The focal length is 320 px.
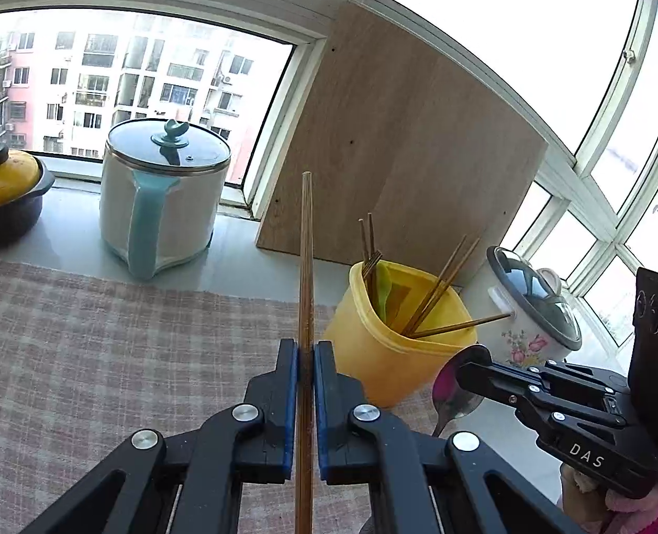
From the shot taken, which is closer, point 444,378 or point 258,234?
point 444,378

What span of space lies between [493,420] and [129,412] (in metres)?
0.511

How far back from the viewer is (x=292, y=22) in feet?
1.178

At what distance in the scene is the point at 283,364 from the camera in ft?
0.332

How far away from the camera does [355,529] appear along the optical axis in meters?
0.236

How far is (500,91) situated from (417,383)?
0.635 meters

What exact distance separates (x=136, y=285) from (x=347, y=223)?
1.135 ft

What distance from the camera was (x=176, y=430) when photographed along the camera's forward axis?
246mm

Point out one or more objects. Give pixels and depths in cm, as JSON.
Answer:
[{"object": "metal spoon", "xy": [453, 398], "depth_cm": 18.1}, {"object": "long wooden chopstick", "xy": [304, 251], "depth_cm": 14.7}, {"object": "wood board", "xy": [397, 158], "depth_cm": 50.2}, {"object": "pink checked cloth", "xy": [40, 356], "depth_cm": 21.5}]

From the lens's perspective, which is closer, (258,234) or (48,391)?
(48,391)

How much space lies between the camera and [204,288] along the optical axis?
0.398 m

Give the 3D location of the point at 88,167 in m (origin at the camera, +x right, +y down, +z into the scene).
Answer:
(-0.425, -0.182, 0.438)

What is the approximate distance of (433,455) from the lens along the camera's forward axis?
6.8 centimetres

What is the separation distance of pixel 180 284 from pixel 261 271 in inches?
5.13

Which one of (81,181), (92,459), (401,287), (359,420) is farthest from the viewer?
(81,181)

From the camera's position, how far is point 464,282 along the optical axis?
73.7 centimetres

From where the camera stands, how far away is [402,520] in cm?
4.4

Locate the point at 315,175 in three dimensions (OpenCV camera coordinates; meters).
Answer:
(-0.019, -0.139, 0.478)
